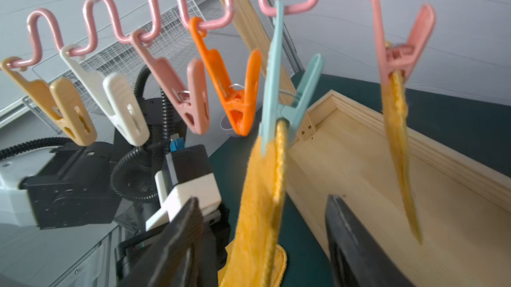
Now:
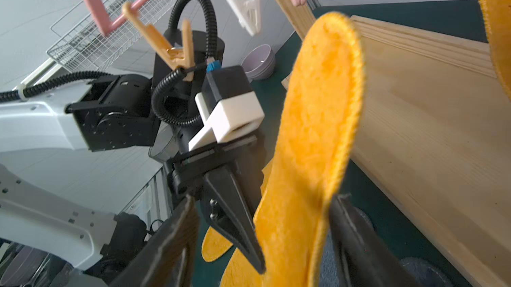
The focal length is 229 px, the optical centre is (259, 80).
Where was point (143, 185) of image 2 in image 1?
[95, 243]
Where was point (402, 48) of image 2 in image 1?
[373, 130]
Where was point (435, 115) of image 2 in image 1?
[400, 208]
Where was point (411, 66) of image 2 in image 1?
[380, 151]
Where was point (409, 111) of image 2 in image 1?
[377, 199]
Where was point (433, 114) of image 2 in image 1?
[399, 206]
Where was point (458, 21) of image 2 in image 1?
[423, 113]
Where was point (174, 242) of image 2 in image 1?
on the gripper
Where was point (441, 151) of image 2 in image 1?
[405, 250]
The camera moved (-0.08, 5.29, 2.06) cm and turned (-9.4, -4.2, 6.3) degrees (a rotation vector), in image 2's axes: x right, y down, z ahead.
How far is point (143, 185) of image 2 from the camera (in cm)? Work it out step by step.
Match in image 1: (95, 243)
Lens distortion: small, but non-square pixels can throw off triangulation
Depth ≈ 72.4 cm
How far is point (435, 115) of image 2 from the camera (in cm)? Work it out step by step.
Match in image 1: (400, 208)
Lens distortion: small, but non-square pixels can throw off triangulation
Depth ≈ 34.8 cm
